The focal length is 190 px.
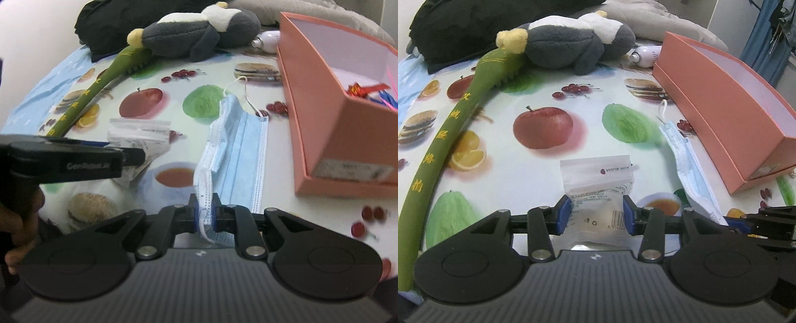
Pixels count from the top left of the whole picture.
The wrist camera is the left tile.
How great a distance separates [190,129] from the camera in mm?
251

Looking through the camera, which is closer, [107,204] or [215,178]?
[215,178]

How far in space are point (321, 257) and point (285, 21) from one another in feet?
1.173

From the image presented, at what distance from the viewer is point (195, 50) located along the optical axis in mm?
356

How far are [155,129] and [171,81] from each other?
170mm

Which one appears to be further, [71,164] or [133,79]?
[133,79]

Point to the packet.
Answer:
[139, 136]

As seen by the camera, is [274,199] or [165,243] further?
[274,199]

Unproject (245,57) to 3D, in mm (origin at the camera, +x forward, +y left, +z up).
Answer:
(372, -108, 242)

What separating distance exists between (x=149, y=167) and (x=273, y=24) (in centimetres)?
64.8

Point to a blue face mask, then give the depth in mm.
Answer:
(238, 148), 212 mm

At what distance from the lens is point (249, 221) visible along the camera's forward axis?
0.264ft

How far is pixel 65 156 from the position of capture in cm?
8.9

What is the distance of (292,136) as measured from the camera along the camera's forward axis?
215 millimetres

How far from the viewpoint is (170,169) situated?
8.45 inches

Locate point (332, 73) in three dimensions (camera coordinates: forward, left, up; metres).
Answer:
(0.095, -0.095, 0.061)

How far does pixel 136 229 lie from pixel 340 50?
1.617ft

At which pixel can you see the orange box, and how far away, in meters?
(323, 99), 0.117 meters

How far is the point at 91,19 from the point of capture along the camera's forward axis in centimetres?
43.7

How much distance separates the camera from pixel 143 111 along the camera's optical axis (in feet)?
0.966
